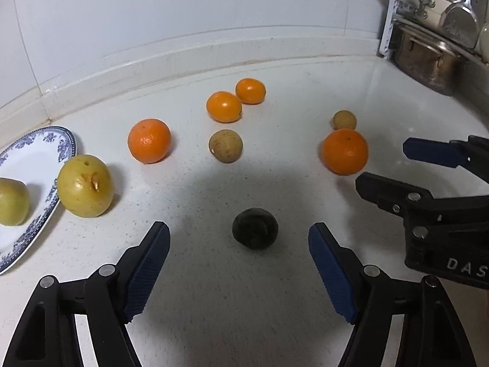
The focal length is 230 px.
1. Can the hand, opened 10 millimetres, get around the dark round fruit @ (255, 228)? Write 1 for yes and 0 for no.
0
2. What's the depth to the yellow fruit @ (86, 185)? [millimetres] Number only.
131
